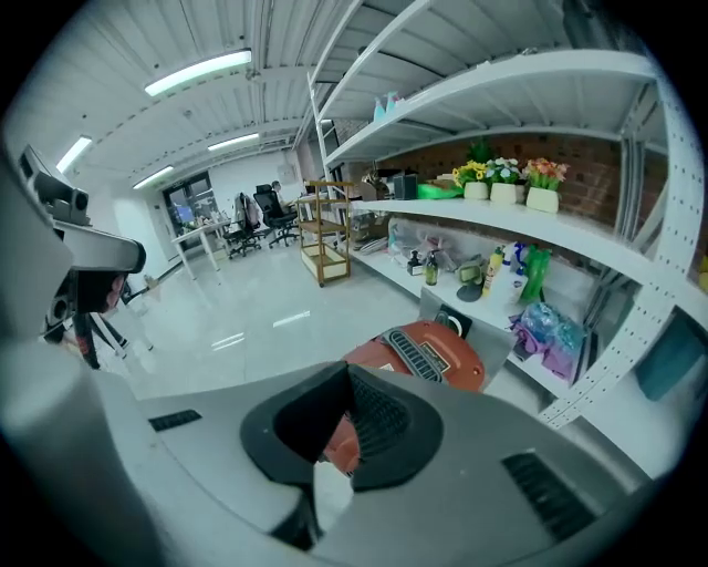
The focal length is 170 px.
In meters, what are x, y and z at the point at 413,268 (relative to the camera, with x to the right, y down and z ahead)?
(0.351, -0.074, 0.926)

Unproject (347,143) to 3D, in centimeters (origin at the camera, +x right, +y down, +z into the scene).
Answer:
(-2.4, -90.4, 92.1)

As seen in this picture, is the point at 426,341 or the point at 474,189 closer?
the point at 426,341

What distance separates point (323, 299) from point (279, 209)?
254.3 cm

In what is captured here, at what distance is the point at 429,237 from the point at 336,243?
3.901 feet

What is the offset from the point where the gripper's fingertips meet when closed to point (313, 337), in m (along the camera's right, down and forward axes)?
(-0.207, 0.261, 0.806)

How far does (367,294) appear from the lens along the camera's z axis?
3.901ft

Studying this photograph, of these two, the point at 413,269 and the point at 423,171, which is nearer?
the point at 413,269

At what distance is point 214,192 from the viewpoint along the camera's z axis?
12.727 feet

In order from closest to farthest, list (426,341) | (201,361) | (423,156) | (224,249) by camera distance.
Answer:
1. (426,341)
2. (201,361)
3. (423,156)
4. (224,249)

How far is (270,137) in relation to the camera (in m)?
3.39

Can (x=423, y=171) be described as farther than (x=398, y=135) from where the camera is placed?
Yes

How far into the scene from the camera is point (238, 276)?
1.97 metres

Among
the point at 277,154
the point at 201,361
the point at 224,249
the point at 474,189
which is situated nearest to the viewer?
the point at 474,189

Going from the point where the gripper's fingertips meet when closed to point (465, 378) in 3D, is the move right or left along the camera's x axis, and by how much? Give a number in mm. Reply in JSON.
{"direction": "right", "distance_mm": 170}

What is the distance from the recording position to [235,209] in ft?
8.91

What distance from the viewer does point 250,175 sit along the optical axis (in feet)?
13.59

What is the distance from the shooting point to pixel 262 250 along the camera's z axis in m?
2.88

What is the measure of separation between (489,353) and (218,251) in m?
4.23

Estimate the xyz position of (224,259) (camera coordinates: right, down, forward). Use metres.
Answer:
(-2.602, -0.447, 2.946)

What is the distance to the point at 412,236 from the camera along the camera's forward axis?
147.1 centimetres

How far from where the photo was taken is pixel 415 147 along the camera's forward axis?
1.08 metres

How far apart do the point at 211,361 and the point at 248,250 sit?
9.454ft

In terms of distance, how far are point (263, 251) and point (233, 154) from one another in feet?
12.06

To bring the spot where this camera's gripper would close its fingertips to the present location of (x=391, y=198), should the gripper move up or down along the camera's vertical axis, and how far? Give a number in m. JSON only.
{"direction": "up", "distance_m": 0.535}

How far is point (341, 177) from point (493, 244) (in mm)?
1787

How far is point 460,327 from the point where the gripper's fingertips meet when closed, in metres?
0.34
